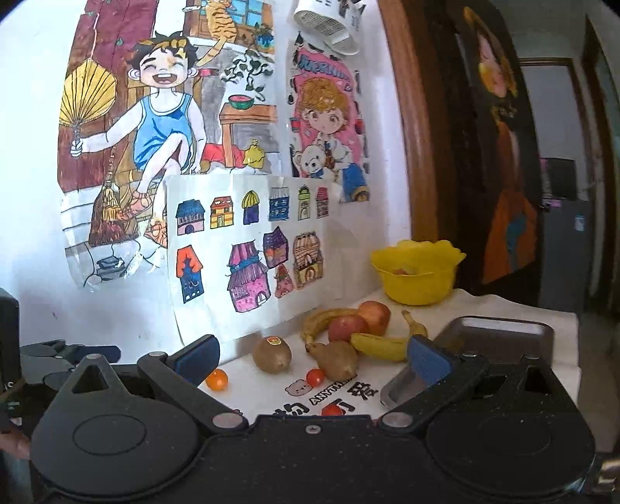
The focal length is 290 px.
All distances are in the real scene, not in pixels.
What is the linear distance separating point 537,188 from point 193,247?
5.032 feet

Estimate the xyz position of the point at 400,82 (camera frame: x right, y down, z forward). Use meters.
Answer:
(0.236, -0.493, 0.633)

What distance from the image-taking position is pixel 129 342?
0.336 meters

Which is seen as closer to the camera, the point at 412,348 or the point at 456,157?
the point at 412,348

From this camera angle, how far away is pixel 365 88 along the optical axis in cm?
65.5

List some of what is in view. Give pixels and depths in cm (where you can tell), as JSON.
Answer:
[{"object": "yellow bowl", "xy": [419, 273]}, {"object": "dark metal tray", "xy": [500, 341], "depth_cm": 40.2}, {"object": "kiwi", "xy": [271, 354], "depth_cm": 40.5}, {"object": "brown pear", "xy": [338, 359], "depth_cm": 37.7}]

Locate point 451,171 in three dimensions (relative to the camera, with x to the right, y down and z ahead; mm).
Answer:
(410, -282, 752)

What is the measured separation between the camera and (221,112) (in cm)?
40.1

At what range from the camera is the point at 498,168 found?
34.93 inches

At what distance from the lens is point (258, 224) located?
0.471 meters

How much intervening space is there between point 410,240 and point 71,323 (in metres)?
0.755

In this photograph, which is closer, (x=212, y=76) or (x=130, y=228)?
(x=130, y=228)

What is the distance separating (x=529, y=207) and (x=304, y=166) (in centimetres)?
116.7

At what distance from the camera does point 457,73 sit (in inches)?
29.18

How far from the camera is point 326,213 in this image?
592 mm

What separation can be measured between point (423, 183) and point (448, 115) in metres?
0.285

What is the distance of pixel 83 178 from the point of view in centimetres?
26.7

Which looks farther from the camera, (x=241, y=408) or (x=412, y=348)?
(x=241, y=408)
